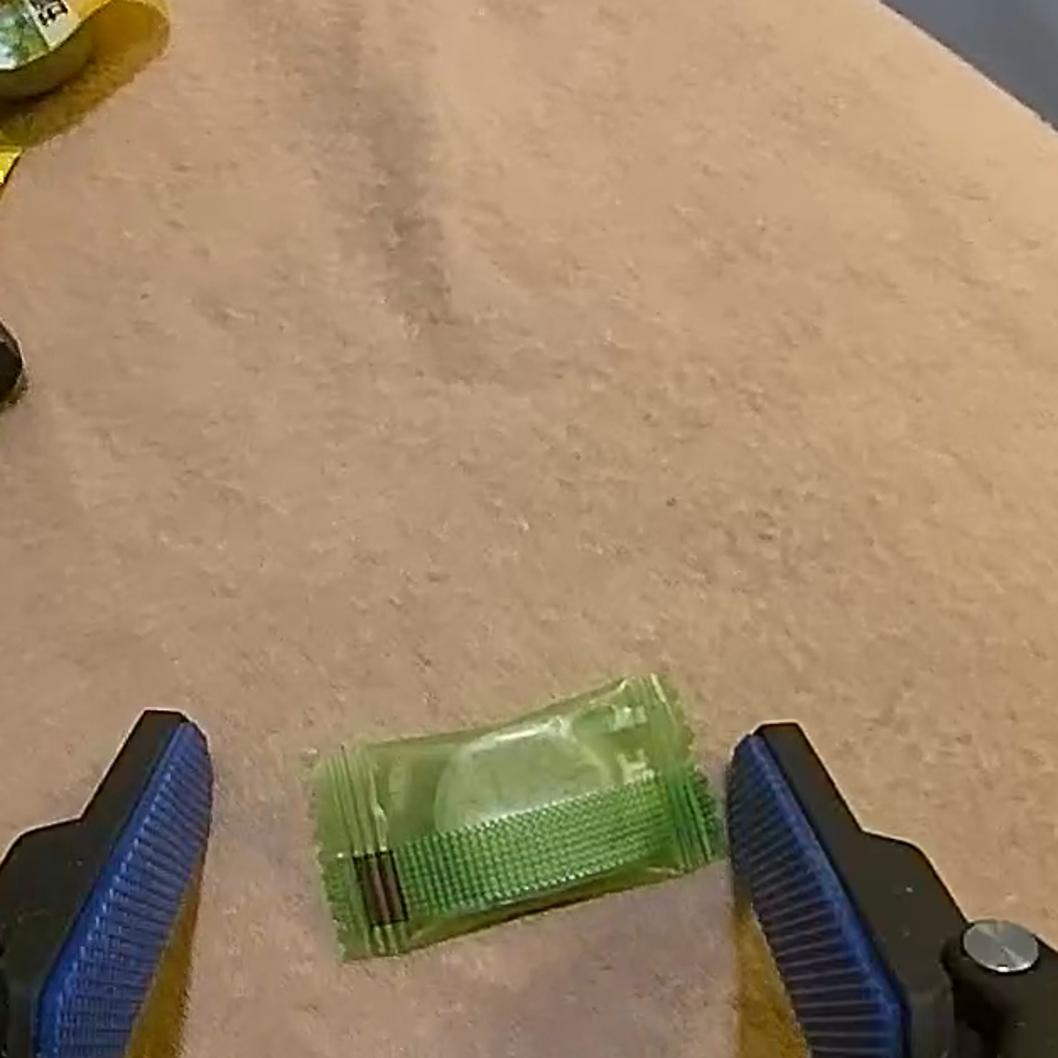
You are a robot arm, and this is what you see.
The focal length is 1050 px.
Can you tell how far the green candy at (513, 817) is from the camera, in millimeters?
Somewhere near 115mm.

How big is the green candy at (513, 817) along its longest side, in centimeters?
Best guess, 4.6cm.

